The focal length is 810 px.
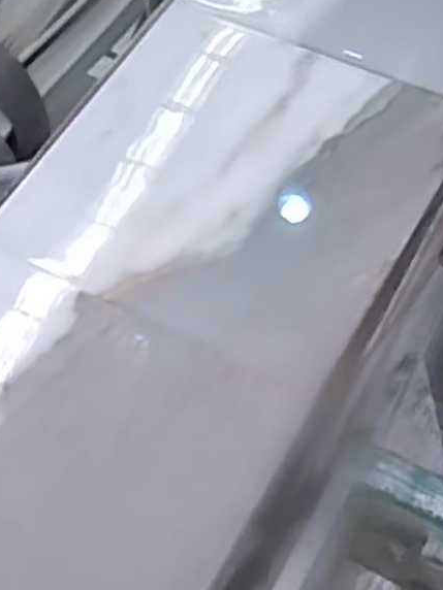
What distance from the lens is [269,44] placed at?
2.467ft

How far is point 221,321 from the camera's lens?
2.018 feet

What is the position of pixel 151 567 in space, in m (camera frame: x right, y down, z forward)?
(-0.047, 0.182, 0.525)

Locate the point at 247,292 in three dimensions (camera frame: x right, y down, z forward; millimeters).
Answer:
(20, -1, 625)

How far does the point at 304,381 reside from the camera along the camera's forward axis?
581 millimetres

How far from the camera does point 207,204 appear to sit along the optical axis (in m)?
0.663

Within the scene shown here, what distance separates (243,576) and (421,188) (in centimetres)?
33.2

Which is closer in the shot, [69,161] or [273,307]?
[273,307]

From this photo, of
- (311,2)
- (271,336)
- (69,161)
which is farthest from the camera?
(311,2)

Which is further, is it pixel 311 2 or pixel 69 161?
pixel 311 2

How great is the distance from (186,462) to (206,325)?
108mm

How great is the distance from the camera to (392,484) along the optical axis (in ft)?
1.888

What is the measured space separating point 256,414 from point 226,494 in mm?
63

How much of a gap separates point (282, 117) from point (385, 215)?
0.130 m

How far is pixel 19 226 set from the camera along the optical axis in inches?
26.12

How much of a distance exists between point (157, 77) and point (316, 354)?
30.0 cm

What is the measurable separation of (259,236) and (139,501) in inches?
8.97

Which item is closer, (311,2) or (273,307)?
(273,307)

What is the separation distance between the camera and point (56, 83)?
1.000 metres

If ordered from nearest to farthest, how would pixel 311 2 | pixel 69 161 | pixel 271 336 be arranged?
1. pixel 271 336
2. pixel 69 161
3. pixel 311 2

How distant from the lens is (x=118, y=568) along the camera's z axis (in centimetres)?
52.6

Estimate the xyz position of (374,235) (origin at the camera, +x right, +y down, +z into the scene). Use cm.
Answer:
(11.8, -4.4, 63.2)

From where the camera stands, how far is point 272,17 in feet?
2.528
